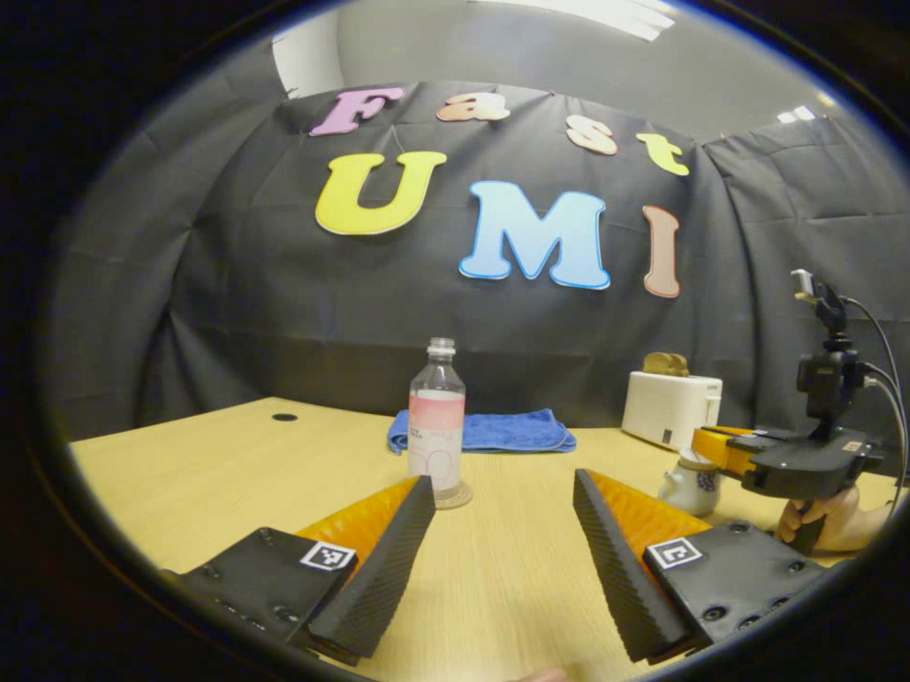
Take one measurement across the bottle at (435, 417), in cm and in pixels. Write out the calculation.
True span ~ 5.8 cm
Edges: (409, 416), (462, 419)
Span in pixels = sqrt((462 - 409)**2 + (419 - 416)**2) = 53 px
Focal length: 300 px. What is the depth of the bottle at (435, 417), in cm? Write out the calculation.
Distance from the camera = focal length * true span / span in pixels = 300 * 5.8 / 53 = 32.8 cm
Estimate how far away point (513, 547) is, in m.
0.226
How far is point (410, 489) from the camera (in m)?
0.129
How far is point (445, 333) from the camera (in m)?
0.687
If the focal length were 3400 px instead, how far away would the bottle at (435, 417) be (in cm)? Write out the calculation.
Distance from the camera = focal length * true span / span in pixels = 3400 * 5.8 / 53 = 372.1 cm
